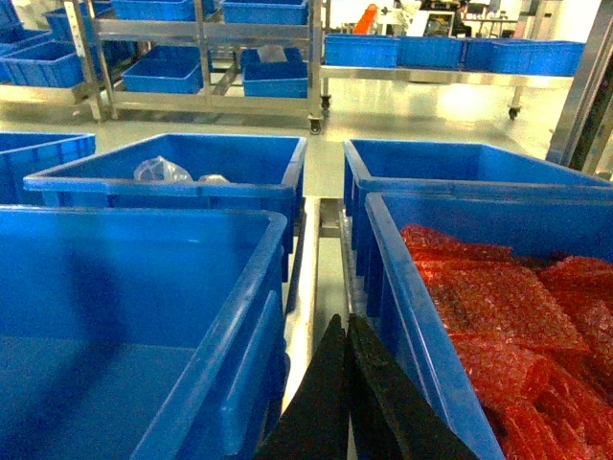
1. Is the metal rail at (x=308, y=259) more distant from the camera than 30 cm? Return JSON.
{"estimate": true}
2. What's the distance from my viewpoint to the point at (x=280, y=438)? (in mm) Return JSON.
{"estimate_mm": 63}
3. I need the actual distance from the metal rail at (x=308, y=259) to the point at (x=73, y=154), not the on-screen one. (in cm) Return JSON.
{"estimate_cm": 61.5}
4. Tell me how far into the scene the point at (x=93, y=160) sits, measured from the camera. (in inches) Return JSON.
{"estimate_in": 25.2}
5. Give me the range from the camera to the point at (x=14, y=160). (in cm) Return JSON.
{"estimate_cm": 70.9}
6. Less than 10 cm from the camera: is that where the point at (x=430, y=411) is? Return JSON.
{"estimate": true}
